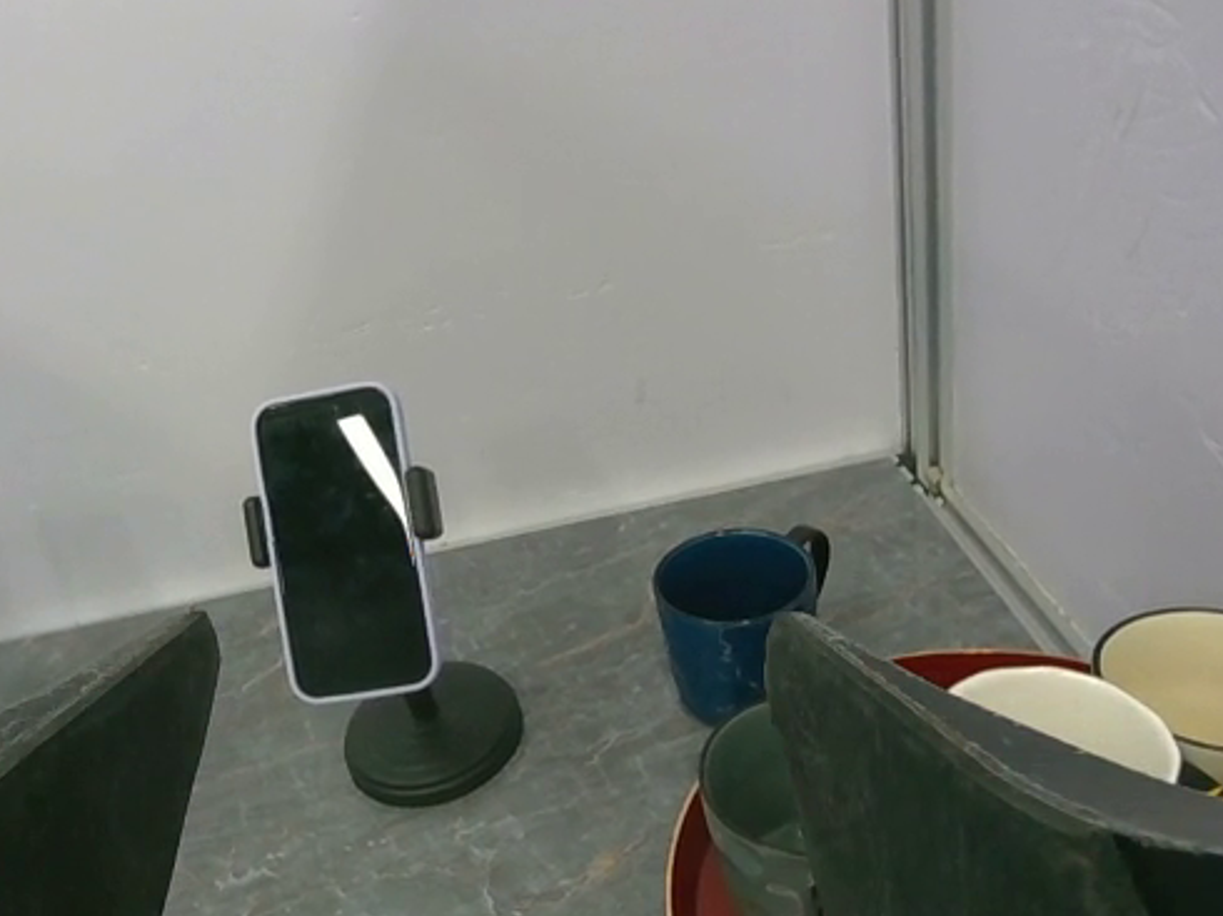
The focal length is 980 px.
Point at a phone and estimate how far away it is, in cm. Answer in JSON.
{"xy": [345, 552], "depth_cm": 46.8}
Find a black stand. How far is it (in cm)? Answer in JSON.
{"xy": [423, 747], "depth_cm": 58.1}
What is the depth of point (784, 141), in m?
0.686
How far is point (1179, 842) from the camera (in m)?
0.064
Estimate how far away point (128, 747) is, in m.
0.114
